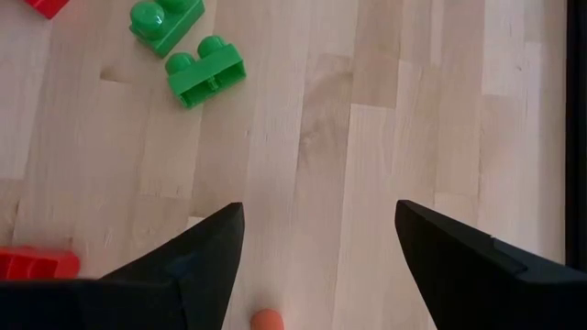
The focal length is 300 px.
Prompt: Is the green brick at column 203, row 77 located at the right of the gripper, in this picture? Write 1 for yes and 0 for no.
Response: 0

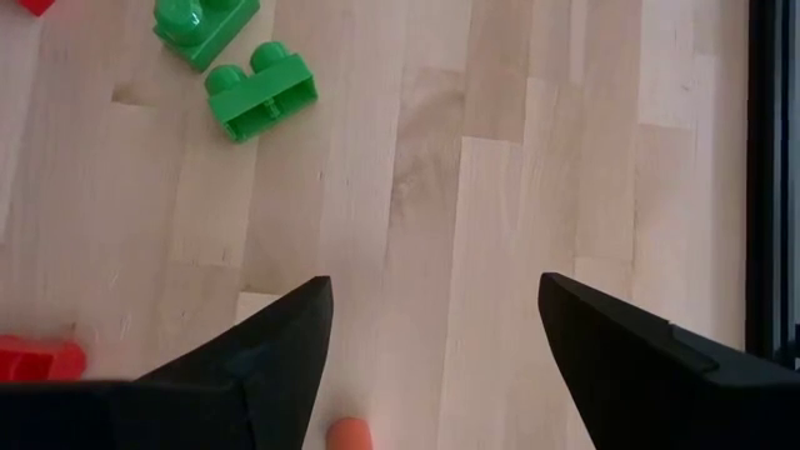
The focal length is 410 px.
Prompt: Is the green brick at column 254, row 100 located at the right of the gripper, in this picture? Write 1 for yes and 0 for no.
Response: 0

